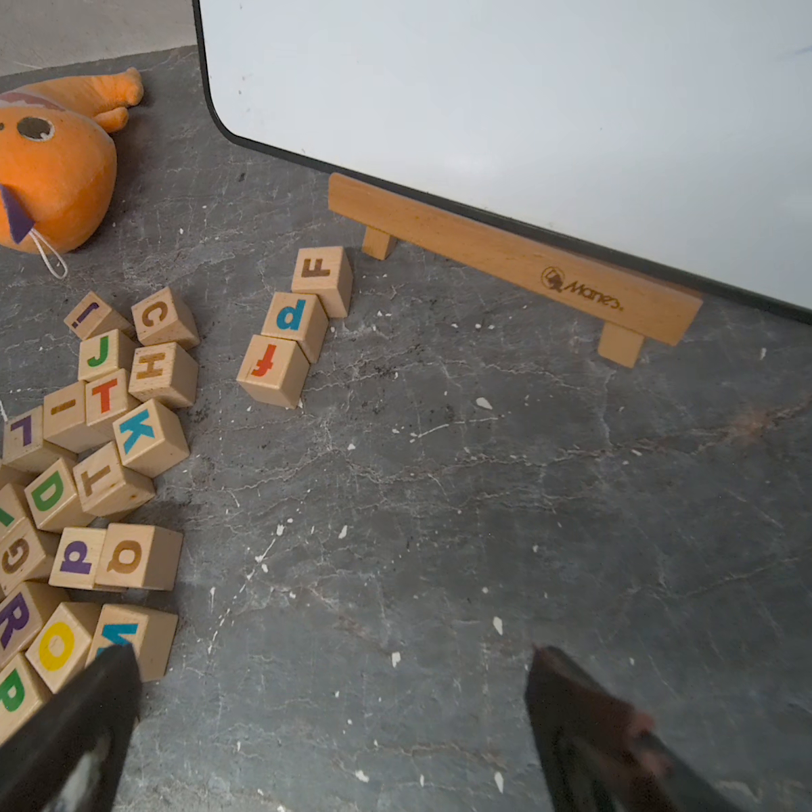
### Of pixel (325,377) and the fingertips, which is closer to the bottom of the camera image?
the fingertips

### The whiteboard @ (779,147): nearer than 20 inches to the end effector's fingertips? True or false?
true

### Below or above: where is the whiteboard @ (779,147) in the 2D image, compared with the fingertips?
above

